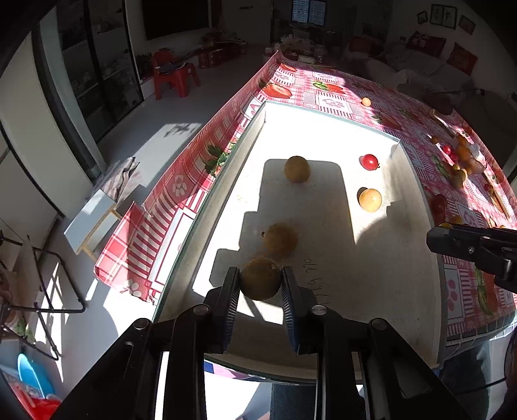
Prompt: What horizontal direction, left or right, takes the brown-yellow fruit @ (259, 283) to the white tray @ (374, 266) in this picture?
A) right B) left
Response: A

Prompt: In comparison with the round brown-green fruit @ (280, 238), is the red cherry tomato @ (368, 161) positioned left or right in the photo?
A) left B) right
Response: B

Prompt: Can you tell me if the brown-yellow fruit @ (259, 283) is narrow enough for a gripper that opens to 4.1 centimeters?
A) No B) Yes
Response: B

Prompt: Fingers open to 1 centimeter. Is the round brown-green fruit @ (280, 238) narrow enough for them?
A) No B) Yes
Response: A

